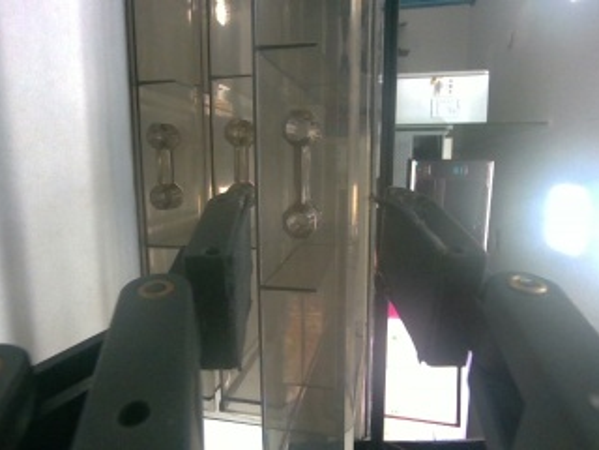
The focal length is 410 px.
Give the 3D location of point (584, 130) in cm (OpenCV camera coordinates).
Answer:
(204.9, -68.1, 296.4)

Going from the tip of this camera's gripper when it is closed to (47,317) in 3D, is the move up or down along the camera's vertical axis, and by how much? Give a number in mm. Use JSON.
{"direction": "down", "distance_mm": 25}

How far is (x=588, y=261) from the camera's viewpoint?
2.85 meters

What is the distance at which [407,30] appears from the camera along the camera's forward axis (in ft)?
14.41

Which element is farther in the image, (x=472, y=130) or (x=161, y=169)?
(x=472, y=130)

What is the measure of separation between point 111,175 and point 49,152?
32 mm

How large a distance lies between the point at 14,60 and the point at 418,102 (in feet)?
13.73

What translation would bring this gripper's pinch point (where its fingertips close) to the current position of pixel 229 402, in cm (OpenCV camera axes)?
(-3.8, 7.4, 7.2)

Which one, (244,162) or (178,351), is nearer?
(178,351)

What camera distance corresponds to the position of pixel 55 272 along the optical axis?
13.5 cm

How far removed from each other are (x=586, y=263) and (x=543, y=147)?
0.96m

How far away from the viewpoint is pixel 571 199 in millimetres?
2999

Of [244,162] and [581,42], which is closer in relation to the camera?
[244,162]

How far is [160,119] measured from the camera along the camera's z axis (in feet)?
0.56

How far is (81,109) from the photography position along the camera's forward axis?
146 millimetres

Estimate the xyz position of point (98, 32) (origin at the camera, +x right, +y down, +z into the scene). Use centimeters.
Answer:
(-7.8, -7.4, 15.3)

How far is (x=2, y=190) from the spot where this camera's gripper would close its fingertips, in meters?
0.09

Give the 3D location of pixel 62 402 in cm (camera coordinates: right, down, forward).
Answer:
(-3.7, 2.8, 6.2)

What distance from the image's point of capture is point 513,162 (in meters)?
3.49

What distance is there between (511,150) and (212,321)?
3952mm

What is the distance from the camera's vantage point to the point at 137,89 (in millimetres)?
172

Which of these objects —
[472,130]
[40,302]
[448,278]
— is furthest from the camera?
[472,130]

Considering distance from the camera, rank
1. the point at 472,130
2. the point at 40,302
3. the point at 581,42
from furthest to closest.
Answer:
the point at 472,130 → the point at 581,42 → the point at 40,302

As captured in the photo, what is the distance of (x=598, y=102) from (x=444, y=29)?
1.78 m

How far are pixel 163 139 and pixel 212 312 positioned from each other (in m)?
0.11

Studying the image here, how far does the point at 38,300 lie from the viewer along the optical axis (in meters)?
0.13

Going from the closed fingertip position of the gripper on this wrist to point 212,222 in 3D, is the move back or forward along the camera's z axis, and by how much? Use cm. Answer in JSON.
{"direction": "back", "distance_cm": 2.2}
